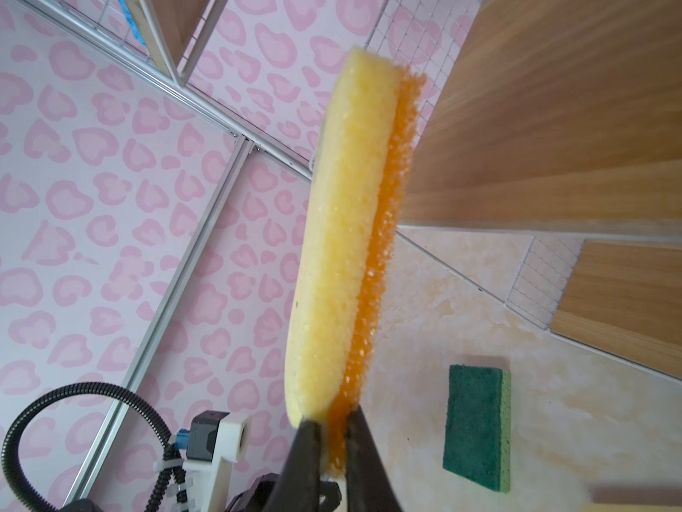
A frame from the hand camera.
> Distance from camera to the spot at column 82, row 161: does it exceed 30cm?
yep
> Locate a yellow sponge and estimate the distance from the camera (cm).
column 345, row 231, 7.8cm
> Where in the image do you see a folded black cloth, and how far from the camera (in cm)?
no folded black cloth visible
